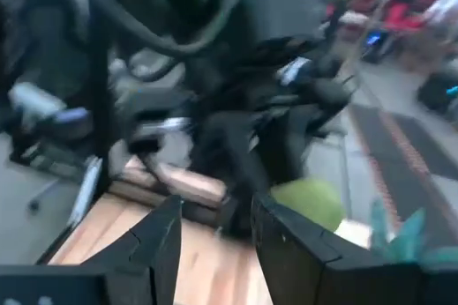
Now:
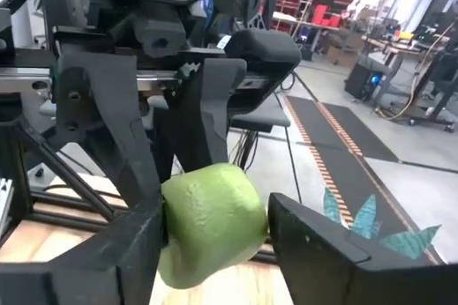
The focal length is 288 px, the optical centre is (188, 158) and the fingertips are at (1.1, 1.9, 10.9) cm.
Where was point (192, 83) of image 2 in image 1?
[280, 121]
